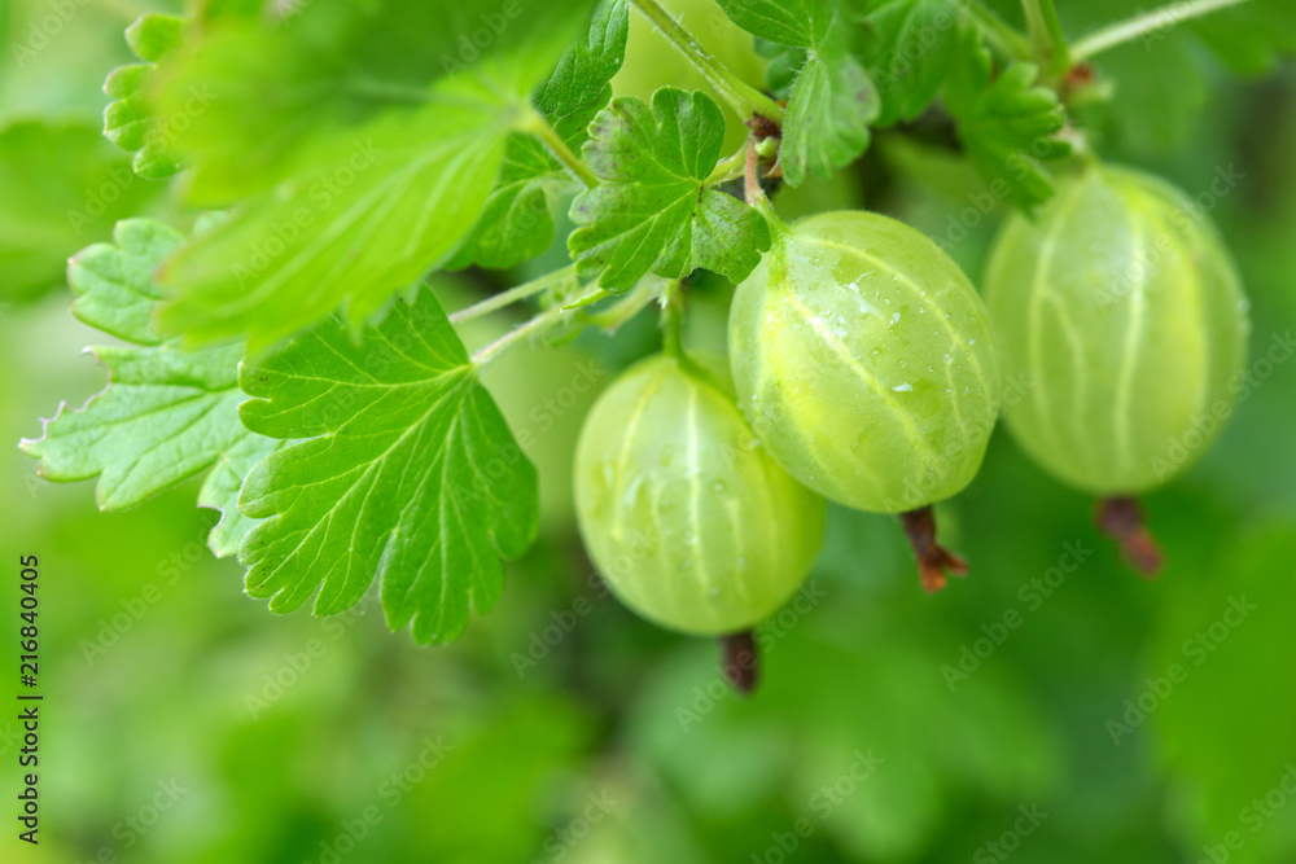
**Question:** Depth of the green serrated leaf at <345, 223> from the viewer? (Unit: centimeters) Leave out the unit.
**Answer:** 8

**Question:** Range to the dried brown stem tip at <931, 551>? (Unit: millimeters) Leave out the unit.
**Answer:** 97

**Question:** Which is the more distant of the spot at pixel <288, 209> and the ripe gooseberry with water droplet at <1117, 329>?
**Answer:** ripe gooseberry with water droplet at <1117, 329>

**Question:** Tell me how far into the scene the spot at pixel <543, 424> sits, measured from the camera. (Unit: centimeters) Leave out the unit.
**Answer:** 15

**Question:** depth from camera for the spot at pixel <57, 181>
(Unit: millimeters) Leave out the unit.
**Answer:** 142

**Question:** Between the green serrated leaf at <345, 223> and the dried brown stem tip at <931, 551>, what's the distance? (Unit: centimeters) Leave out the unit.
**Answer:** 4

